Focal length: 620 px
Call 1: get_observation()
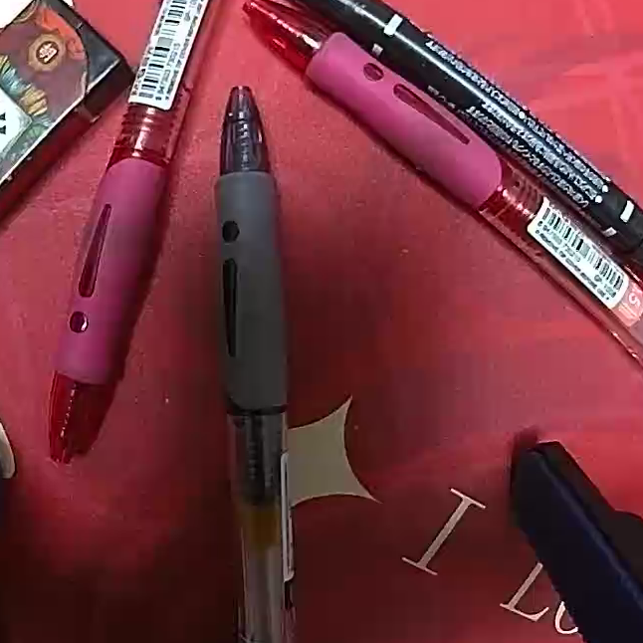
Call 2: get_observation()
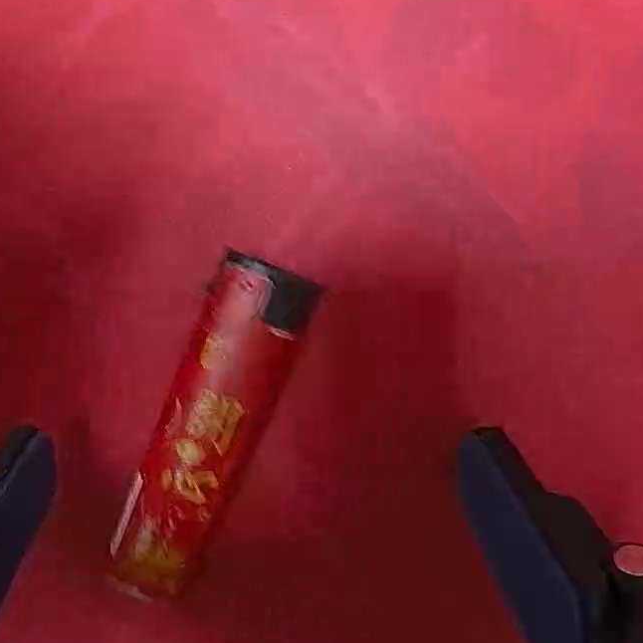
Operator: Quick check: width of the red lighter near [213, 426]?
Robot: about 0.9 inches
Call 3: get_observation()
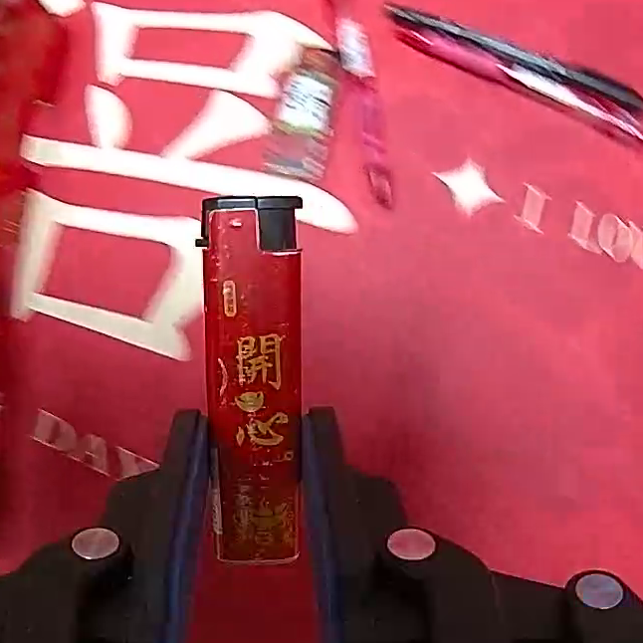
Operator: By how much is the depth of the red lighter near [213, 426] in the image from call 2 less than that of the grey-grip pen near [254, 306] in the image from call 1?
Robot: 2.3 inches
